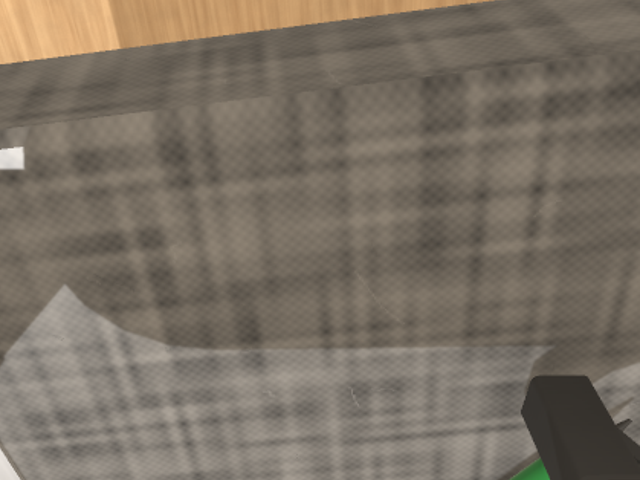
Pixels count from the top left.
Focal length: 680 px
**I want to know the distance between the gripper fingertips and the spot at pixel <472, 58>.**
6.6 centimeters

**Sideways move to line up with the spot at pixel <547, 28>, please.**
Right 4.3 centimeters

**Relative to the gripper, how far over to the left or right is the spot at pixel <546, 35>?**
Right 4.2 centimeters

